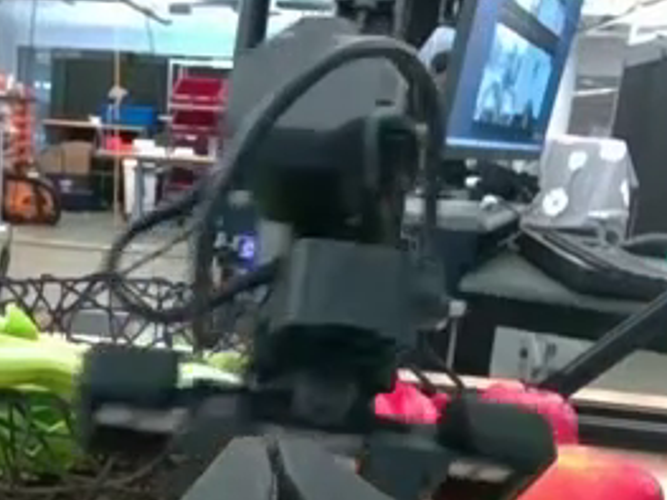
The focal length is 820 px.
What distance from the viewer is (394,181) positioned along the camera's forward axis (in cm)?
29.2

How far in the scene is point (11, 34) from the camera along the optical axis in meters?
4.957

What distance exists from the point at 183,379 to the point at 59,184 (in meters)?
5.014

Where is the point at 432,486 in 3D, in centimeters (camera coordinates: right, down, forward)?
(3.4, 8.3, 29.0)

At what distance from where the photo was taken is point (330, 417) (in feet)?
0.920

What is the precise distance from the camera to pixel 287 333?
0.911ft

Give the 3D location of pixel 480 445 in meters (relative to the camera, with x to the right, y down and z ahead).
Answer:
(0.051, 0.070, 0.300)

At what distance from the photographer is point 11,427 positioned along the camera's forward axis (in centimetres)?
36.1

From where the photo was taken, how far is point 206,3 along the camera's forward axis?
16.589 feet

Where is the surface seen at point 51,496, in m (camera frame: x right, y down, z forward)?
(-0.136, 0.119, 0.375)

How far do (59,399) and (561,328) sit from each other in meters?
0.845

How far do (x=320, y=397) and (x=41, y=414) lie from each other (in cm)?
15.5

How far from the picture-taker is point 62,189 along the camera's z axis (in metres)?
5.002

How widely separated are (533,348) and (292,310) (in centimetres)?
89.5

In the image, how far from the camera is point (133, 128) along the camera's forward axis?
16.772 feet

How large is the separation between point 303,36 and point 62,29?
5130mm

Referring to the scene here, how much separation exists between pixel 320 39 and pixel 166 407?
14.0cm

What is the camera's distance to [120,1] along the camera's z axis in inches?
197.05
